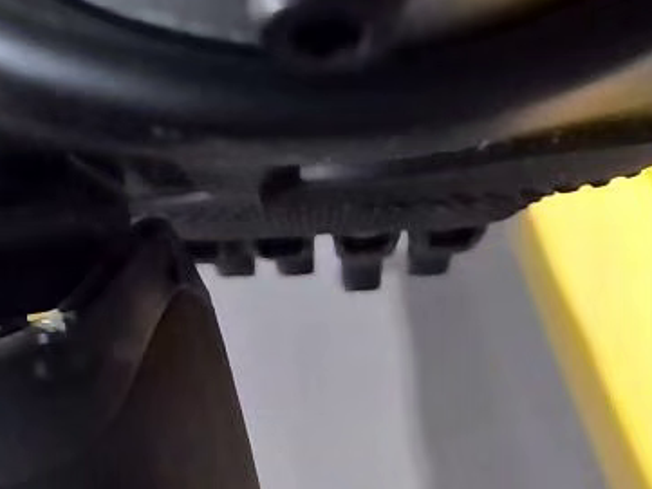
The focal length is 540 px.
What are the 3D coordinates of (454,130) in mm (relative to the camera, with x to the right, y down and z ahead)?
(15, -13, 67)

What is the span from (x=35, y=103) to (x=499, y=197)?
6.6cm

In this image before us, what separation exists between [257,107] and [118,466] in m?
0.047

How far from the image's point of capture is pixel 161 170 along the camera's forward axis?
0.076m

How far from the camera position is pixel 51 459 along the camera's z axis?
0.195ft

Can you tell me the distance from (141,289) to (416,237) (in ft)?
0.191

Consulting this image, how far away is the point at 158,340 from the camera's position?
7.5 centimetres

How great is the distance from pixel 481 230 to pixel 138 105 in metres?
0.071

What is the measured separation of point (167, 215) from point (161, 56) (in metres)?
0.034

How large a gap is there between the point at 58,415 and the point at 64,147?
3.3 centimetres

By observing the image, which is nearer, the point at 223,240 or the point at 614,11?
the point at 614,11

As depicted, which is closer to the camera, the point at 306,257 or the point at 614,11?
the point at 614,11

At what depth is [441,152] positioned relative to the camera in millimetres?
72

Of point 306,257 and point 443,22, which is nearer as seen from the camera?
point 443,22

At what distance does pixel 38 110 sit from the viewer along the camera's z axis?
0.061 m

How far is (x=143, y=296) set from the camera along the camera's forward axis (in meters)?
0.074

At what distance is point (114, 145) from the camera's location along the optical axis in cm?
6.7

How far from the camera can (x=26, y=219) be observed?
0.242 feet

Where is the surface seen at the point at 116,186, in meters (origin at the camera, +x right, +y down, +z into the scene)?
(-0.030, -0.008, 0.078)

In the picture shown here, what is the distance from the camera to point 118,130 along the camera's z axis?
2.53 inches

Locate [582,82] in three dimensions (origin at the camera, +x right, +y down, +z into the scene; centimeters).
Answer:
(2.8, -1.7, 6.6)
